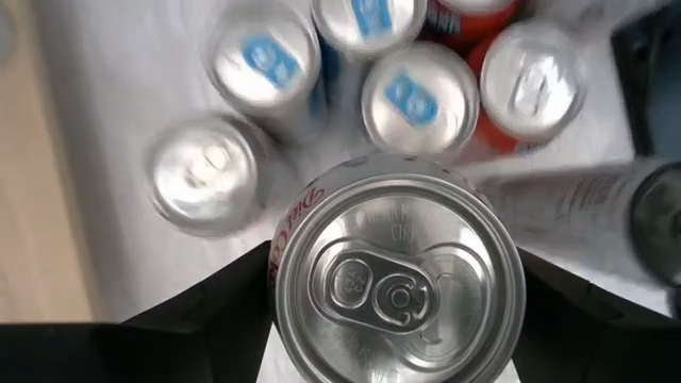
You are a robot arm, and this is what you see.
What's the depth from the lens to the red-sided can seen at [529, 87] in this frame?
6.6 inches
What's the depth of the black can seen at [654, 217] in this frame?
5.4 inches
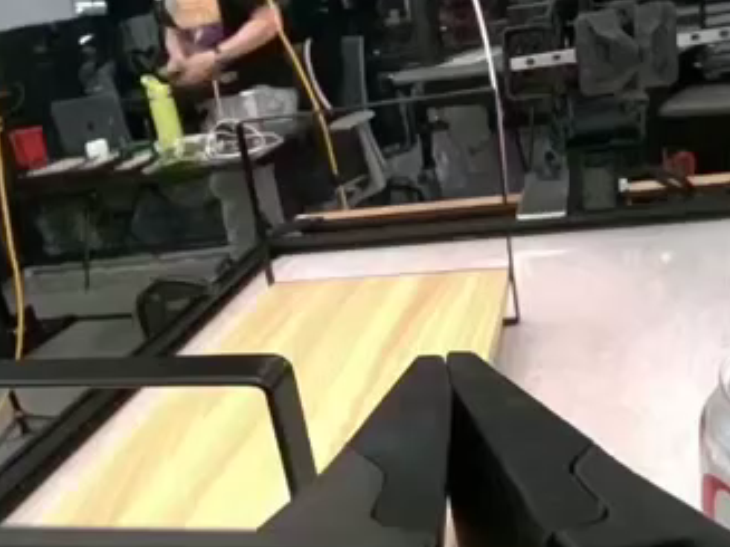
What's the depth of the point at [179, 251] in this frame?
157.9 inches
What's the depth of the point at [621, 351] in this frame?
19.1 inches
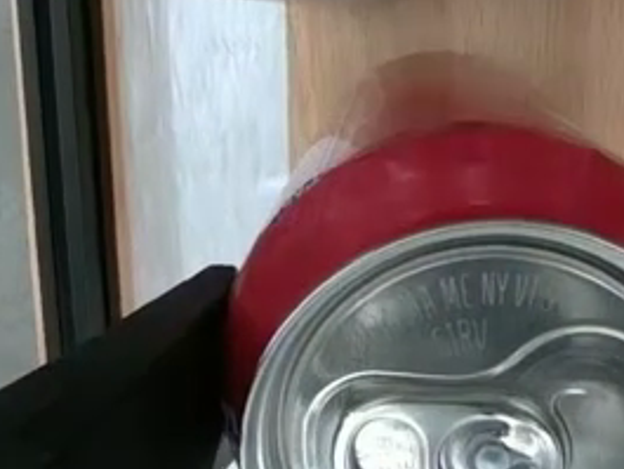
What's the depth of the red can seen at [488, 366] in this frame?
2.9 inches
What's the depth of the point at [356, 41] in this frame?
7.2 inches
